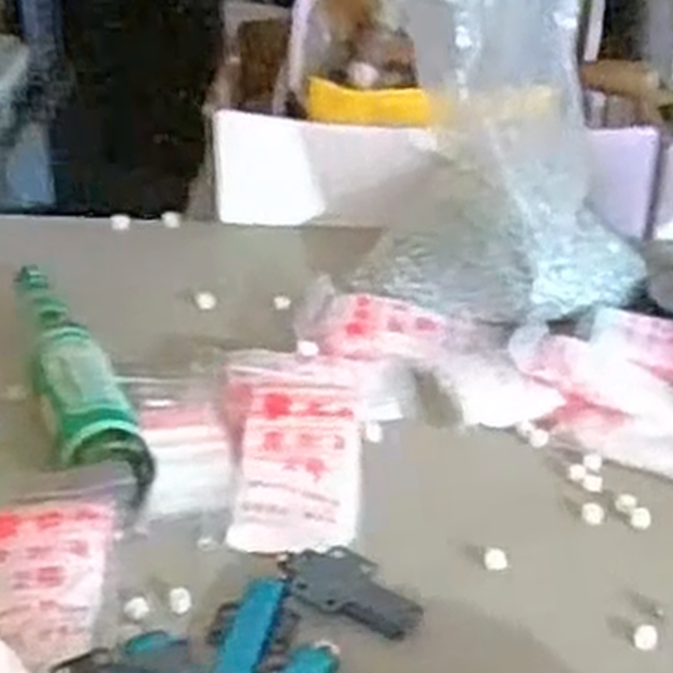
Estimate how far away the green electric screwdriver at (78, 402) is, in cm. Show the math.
Opposite edges: (44, 273), (133, 506)
Actual size across the view ≈ 15.5 cm
Size in pixels = √((133 − 44)² + (506 − 273)²) = 249 px
Focal length ≈ 1270 px
Depth = focal length × actual size / size in pixels = 1270 × 15.5 / 249 = 79.1 cm
